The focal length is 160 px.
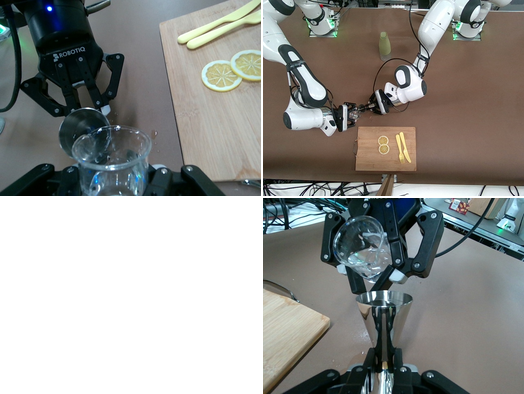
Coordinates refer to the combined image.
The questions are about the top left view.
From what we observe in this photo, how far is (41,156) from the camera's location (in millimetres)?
319

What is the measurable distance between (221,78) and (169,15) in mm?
238

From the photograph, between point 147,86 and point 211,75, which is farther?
point 147,86

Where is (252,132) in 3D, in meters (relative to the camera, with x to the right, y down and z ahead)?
(0.153, 0.043, 0.198)

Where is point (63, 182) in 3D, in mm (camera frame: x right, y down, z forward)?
(-38, 47, 88)

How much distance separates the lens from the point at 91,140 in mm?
140

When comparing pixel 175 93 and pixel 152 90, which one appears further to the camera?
pixel 152 90

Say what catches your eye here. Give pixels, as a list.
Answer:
- cup [112,164]

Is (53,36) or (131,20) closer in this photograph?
(53,36)

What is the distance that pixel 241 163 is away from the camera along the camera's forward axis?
0.612 ft

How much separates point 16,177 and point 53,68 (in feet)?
0.87

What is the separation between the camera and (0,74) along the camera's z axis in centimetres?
56.6

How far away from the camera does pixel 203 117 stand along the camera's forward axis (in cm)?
22.8

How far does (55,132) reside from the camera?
13.31 inches

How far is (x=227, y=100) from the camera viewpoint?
0.748 ft

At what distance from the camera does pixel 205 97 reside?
24.1 centimetres

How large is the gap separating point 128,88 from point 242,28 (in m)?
0.23

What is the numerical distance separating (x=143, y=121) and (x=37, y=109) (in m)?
0.29
